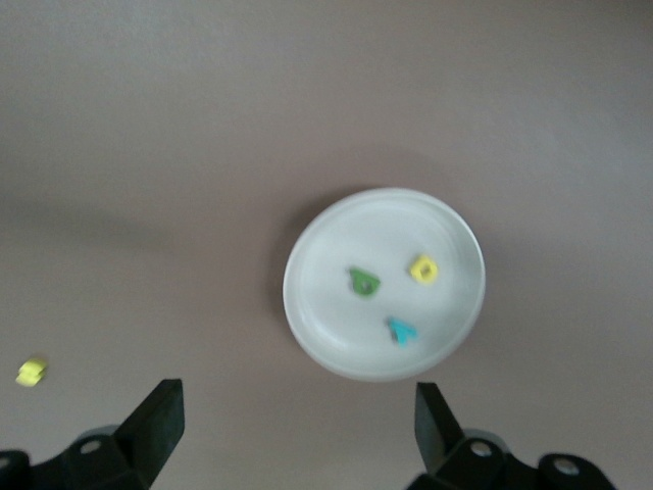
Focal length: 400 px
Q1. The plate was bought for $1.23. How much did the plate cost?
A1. $1.23

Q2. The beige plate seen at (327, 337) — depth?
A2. The beige plate seen at (327, 337) sits about 16.2 inches away.

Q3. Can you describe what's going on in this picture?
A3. A pale round plate sits on a plain greyish surface, holding a green, a yellow and a blue small piece. Another small yellow piece lies off to the left, and two black gripper fingers reach in from the bottom edge.

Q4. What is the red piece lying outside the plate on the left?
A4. The piece lying off the plate on the left is yellow, not red.

